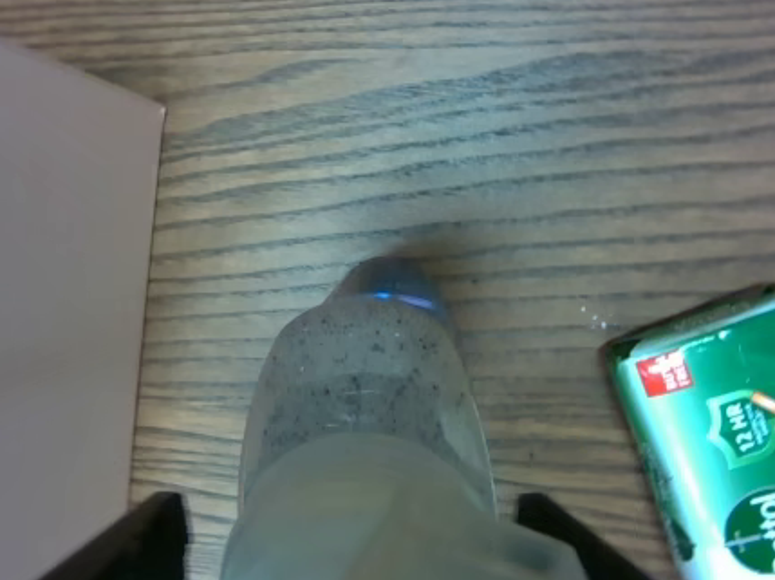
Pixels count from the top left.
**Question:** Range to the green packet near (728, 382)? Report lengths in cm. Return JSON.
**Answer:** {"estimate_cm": 16.3}

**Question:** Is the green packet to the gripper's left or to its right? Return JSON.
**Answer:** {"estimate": "right"}

